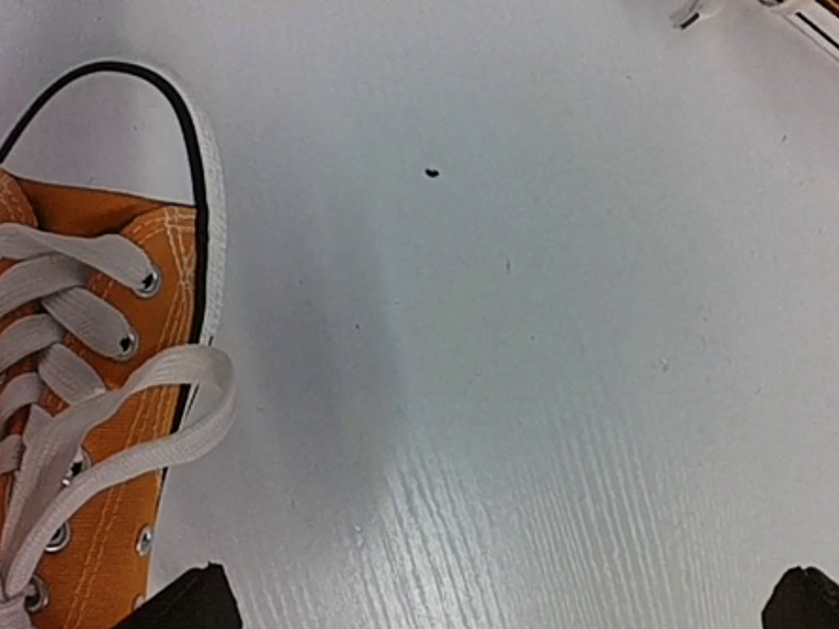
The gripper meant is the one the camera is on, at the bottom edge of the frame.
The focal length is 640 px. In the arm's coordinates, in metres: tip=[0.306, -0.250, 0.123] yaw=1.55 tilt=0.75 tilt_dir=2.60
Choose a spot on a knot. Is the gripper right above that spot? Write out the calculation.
Knot: pixel (10, 620)
Spot straight below the gripper: (358, 501)
Gap right in the picture: about -0.095 m
Gap up in the picture: about -0.018 m
Picture right, in the arm's axes = (cos(yaw), sin(yaw)) = (cos(1.55), sin(1.55)) = (0.021, 1.000)
Picture up, in the arm's axes = (-sin(yaw), cos(yaw)) = (-1.000, 0.021)
Move = gap right * picture right + gap up * picture up = -0.095 * (0.021, 1.000) + (-0.018) * (-1.000, 0.021) = (0.016, -0.095) m
Goal = tip + move = (0.306, -0.250) + (0.016, -0.095) = (0.322, -0.345) m
Length of the move = sqrt(0.016^2 + (-0.095)^2) = 0.096 m
Lined up (within 0.02 m)? 0.096 >= 0.02, so no
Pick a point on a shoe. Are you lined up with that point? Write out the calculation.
Shoe: pixel (82, 271)
Spot straight below the gripper: (358, 501)
Gap right in the picture: about -0.084 m
Gap up in the picture: about 0.062 m
Picture right, in the arm's axes = (cos(yaw), sin(yaw)) = (cos(1.55), sin(1.55)) = (0.021, 1.000)
Picture up, in the arm's axes = (-sin(yaw), cos(yaw)) = (-1.000, 0.021)
Move = gap right * picture right + gap up * picture up = -0.084 * (0.021, 1.000) + 0.062 * (-1.000, 0.021) = (-0.064, -0.083) m
Goal = tip + move = (0.306, -0.250) + (-0.064, -0.083) = (0.242, -0.333) m
Length of the move = sqrt((-0.064)^2 + (-0.083)^2) = 0.105 m
Lined up (within 0.02 m)? 0.105 >= 0.02, so no
